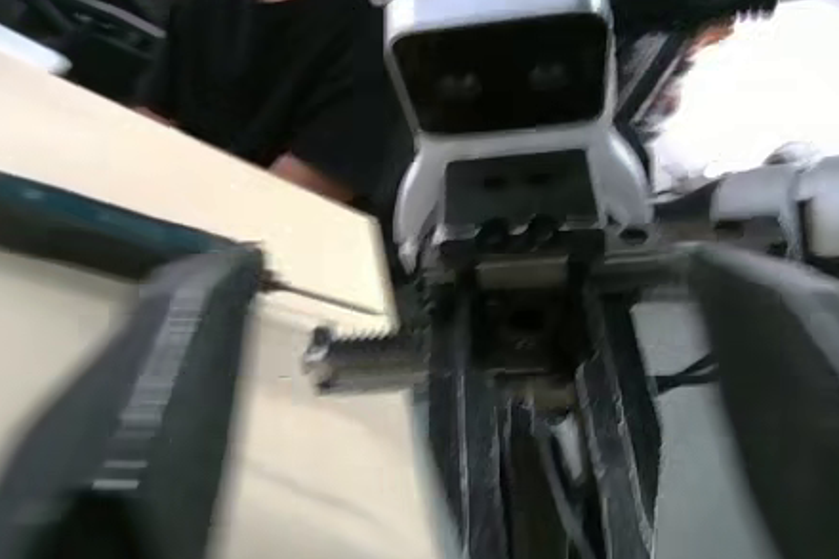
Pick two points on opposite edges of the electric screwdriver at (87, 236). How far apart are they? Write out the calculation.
Actual span: about 3.7 cm
Opposite edges: (81, 265), (97, 200)
Apparent span = sqrt((97 - 81)^2 + (265 - 200)^2) = 67 px
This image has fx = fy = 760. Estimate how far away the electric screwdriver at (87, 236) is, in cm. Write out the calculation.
Distance = focal length * actual span / apparent span = 760 * 3.7 / 67 = 42.0 cm
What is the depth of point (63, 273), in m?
0.408
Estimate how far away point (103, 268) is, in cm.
42.6
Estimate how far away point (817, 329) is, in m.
0.073
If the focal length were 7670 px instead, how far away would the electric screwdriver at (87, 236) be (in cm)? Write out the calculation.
Distance = focal length * actual span / apparent span = 7670 * 3.7 / 67 = 423.6 cm
